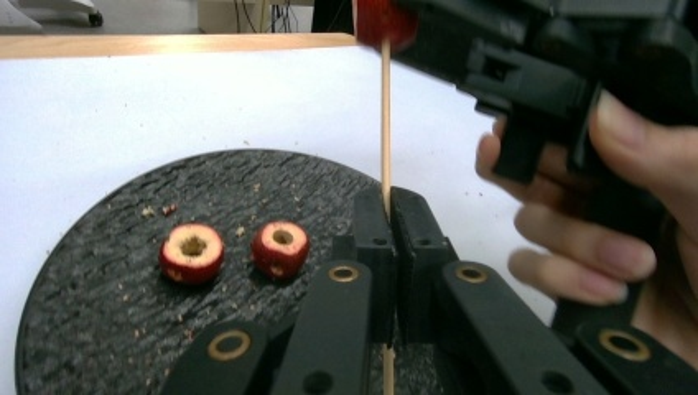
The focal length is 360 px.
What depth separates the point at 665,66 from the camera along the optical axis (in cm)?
9.8

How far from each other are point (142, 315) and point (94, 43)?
13.44 inches

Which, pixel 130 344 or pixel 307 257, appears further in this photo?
pixel 307 257

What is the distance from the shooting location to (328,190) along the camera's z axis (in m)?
0.248

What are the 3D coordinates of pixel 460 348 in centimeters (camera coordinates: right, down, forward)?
(2.1, 2.8, 6.6)

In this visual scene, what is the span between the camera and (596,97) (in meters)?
0.112

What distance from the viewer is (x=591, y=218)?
5.29 inches

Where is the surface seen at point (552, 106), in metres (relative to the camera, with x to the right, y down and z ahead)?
(0.078, -0.035, 0.136)

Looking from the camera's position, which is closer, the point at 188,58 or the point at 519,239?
the point at 519,239

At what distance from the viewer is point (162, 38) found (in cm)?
41.2

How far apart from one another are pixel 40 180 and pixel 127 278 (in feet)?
0.341

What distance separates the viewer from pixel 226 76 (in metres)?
0.359

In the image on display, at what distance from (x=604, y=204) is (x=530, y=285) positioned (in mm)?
41

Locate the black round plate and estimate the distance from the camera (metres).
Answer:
[99,313], 0.150 metres

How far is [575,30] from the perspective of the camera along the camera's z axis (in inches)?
4.03

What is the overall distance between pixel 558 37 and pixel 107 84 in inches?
13.05

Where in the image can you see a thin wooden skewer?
(384, 124)

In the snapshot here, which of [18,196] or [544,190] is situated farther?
[18,196]

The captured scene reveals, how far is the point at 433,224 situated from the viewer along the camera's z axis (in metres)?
0.085
